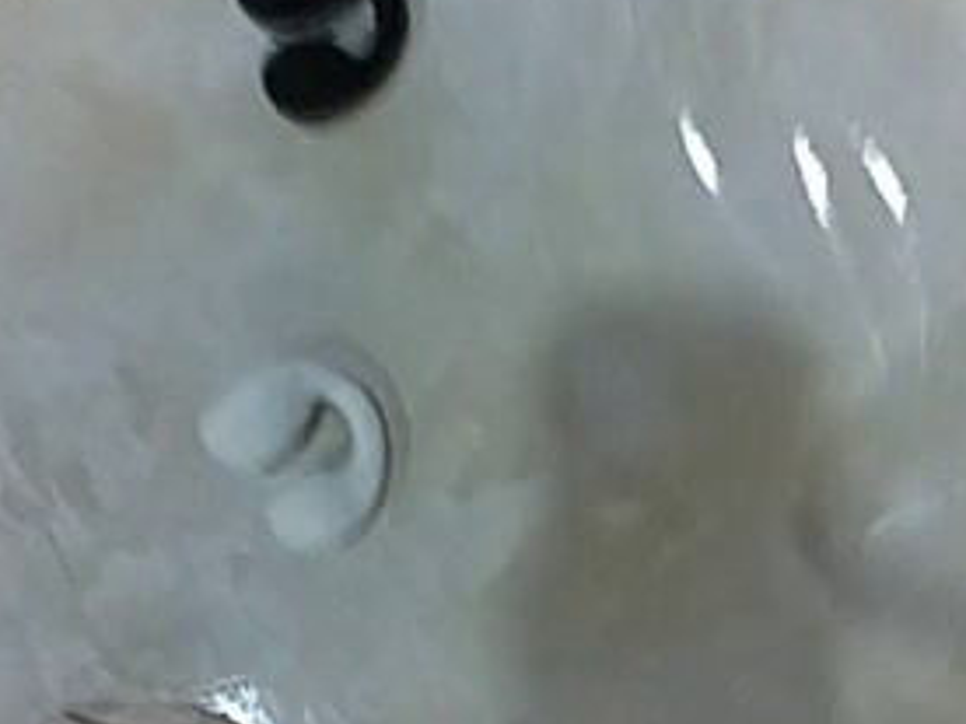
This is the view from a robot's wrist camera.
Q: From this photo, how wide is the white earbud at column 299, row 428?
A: 26 millimeters
